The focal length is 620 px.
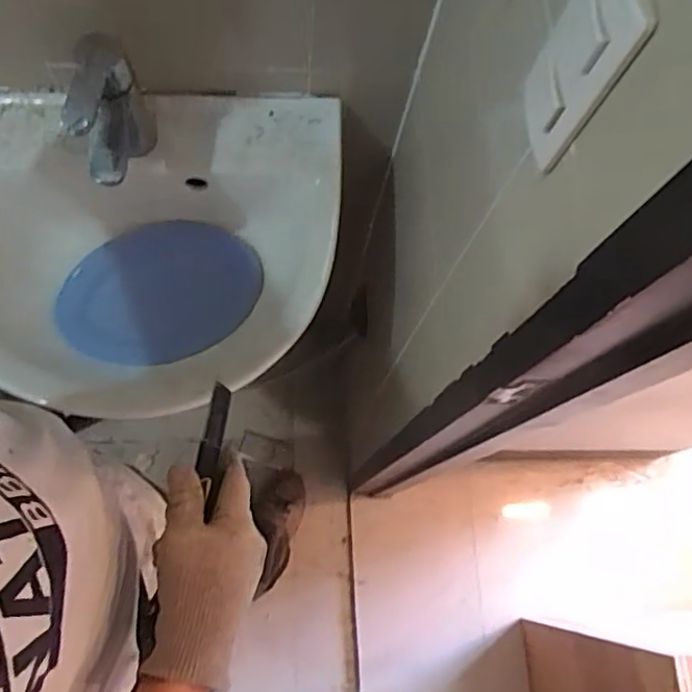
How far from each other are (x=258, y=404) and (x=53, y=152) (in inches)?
32.68

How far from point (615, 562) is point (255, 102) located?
131.5 centimetres

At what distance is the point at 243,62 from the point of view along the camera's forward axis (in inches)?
27.73

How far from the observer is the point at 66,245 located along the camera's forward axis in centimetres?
74.8

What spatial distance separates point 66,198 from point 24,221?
0.182 ft

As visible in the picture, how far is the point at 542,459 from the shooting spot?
149.0 centimetres

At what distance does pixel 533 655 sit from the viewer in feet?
4.203

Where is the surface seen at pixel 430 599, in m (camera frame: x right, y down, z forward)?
(0.180, 0.543, 1.349)

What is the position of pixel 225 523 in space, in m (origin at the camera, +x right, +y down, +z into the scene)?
(-0.089, 0.131, 0.456)

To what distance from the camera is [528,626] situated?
1338 mm

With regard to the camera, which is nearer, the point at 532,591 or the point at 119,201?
the point at 119,201

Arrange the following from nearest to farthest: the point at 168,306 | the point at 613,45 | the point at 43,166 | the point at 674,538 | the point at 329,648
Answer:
1. the point at 613,45
2. the point at 43,166
3. the point at 168,306
4. the point at 329,648
5. the point at 674,538

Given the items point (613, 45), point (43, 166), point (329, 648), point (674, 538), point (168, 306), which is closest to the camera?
point (613, 45)

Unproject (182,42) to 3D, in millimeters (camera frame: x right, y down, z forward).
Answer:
(-181, -337, 671)

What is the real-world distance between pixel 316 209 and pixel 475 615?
99.9 centimetres

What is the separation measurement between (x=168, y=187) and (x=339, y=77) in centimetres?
24.4

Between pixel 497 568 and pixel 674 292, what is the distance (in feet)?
4.016

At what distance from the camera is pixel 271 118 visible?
741 millimetres

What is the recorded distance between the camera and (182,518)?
0.453 meters

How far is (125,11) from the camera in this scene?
2.077 feet

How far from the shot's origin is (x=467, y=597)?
136.0cm

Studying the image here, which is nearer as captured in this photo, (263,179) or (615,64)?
(615,64)

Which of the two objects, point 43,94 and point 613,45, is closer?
point 613,45
